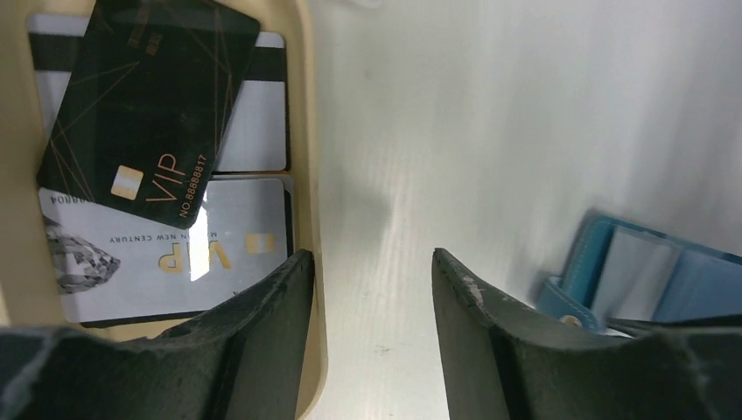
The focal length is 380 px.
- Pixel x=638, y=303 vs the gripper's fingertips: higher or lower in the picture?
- In the picture, pixel x=638, y=303 appears lower than the gripper's fingertips.
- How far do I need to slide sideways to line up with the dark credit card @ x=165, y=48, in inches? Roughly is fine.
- The left/right displacement of the dark credit card @ x=165, y=48 relative to the tool tip is 3 inches to the left.
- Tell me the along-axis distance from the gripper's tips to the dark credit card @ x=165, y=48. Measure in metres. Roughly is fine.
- The forward distance from the fingertips along the gripper's pointing direction to the dark credit card @ x=165, y=48 is 0.06 metres.
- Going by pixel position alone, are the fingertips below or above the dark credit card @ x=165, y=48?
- The fingertips appear below the dark credit card @ x=165, y=48 in the picture.
